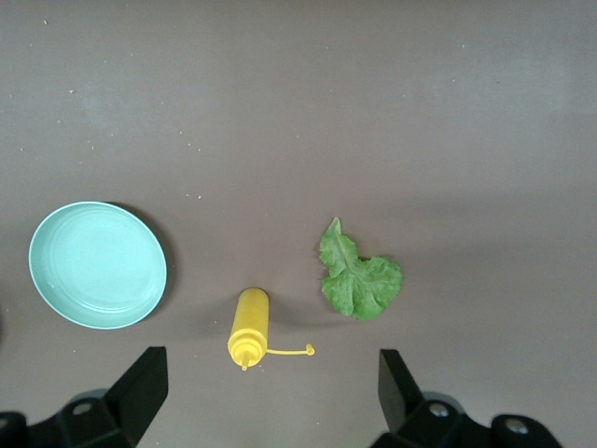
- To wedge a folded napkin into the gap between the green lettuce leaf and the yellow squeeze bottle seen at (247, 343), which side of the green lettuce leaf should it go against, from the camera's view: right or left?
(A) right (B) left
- (B)
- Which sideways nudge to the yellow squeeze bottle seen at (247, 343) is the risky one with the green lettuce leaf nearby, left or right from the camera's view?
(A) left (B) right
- (B)
